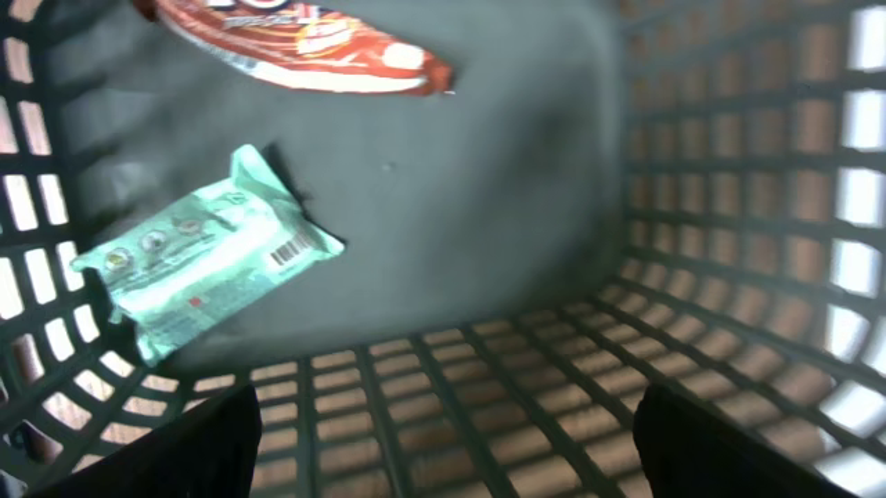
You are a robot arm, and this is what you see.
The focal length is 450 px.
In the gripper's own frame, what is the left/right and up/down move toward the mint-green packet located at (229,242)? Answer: left: 0.119 m / down: 0.033 m
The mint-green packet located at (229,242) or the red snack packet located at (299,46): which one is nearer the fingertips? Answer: the mint-green packet
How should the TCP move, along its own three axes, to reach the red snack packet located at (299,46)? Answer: left: 0.085 m / up: 0.064 m / forward: 0.215 m
